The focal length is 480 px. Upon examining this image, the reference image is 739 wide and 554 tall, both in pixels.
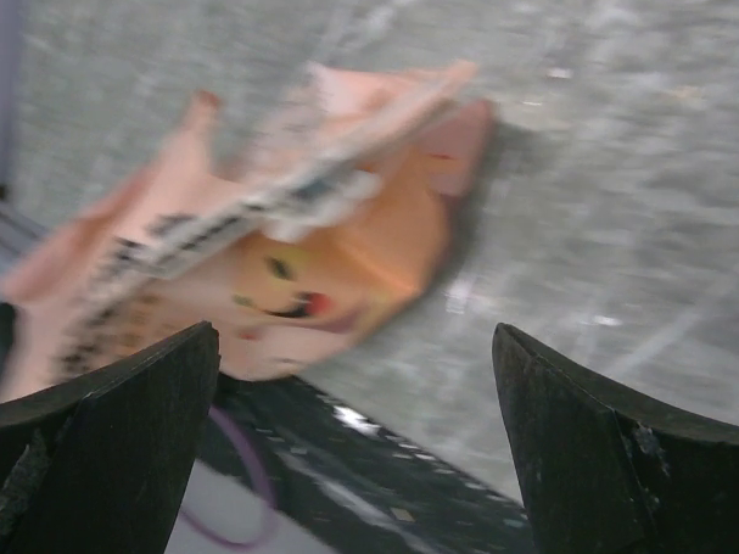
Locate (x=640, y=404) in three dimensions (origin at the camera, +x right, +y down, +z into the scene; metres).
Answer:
(0.048, 0.023, 0.084)

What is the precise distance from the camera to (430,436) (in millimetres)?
331

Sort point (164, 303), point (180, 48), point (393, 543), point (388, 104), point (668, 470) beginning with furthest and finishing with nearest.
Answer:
point (180, 48) → point (393, 543) → point (164, 303) → point (388, 104) → point (668, 470)

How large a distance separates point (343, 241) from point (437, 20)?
0.157m

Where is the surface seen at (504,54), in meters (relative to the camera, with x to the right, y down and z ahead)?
(0.079, -0.130, 0.276)

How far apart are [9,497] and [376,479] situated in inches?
12.46

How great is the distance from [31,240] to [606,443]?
59.9cm

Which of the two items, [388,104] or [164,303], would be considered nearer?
[388,104]

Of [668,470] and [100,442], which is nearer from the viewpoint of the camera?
[668,470]

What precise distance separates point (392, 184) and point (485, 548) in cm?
25.2

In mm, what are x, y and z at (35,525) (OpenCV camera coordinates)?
(-49, 37, 71)

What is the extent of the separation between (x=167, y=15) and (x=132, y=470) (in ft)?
1.323

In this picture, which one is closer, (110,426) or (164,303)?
(110,426)

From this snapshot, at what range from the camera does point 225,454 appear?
0.416 metres

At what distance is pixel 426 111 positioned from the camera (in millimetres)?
199

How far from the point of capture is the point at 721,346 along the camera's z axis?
0.811ft

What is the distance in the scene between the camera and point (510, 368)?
0.130 m

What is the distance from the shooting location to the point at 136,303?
224 millimetres

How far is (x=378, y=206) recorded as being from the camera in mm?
237

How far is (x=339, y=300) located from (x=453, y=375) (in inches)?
4.42

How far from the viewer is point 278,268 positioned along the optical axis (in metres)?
0.234

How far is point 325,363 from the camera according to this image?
362 millimetres

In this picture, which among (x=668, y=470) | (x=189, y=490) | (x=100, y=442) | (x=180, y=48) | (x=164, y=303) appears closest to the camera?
(x=668, y=470)
